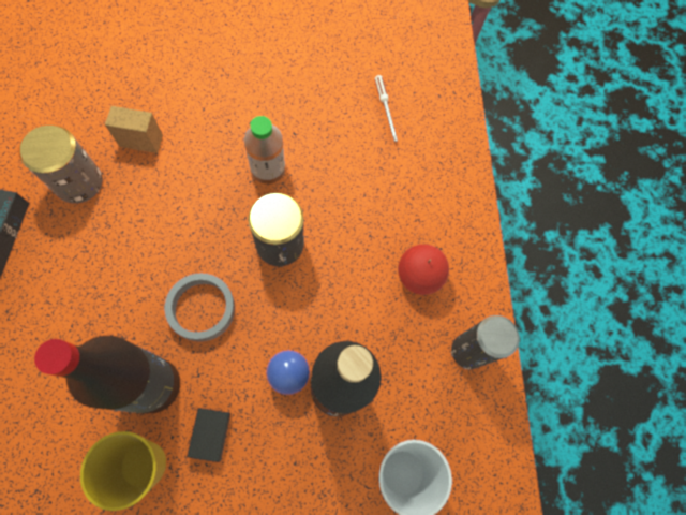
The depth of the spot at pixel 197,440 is 27.1 inches.
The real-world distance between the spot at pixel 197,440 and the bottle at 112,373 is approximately 8.4 inches.
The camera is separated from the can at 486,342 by 25.2 inches.
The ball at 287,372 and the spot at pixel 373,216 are 11.2 inches apart.
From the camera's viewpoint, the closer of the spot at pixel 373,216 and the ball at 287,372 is the ball at 287,372.
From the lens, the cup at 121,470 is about 27.1 inches away.
